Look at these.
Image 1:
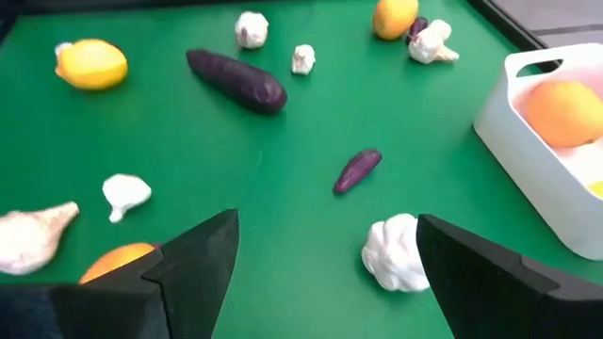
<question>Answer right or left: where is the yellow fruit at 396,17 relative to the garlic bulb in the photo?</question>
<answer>right</answer>
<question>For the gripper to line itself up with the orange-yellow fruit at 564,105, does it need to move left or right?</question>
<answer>right</answer>
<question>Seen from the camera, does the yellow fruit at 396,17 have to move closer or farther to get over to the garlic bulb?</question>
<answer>closer</answer>
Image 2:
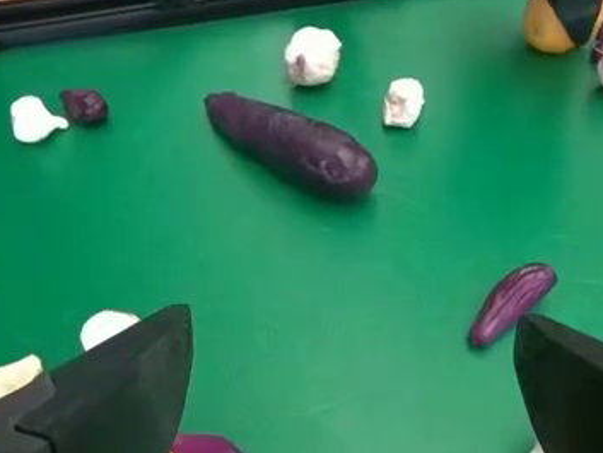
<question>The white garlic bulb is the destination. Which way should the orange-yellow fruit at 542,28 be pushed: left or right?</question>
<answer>left</answer>
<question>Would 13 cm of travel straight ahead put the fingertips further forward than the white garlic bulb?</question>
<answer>No.</answer>
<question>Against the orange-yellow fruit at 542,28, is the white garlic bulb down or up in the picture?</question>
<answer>down</answer>
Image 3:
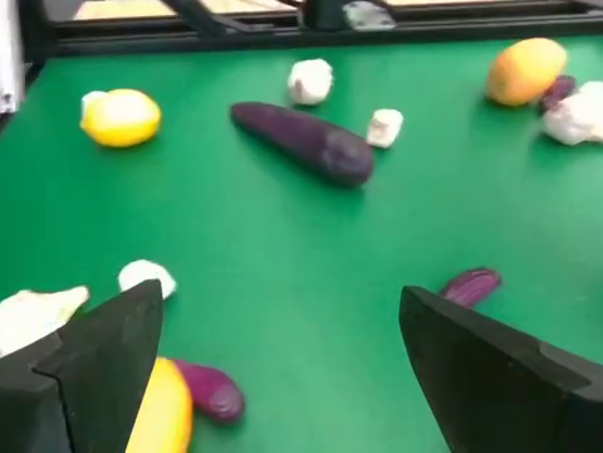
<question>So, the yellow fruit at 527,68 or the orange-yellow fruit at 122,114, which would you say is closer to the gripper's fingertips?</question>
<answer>orange-yellow fruit</answer>
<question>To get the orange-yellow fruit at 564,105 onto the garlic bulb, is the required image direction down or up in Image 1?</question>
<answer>down</answer>
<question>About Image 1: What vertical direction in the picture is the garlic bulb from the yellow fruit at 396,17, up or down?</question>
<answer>down</answer>
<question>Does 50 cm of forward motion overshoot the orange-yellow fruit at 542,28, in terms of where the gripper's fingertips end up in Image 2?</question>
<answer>Yes.</answer>
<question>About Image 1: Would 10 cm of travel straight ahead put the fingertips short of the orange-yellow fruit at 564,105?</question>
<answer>Yes.</answer>
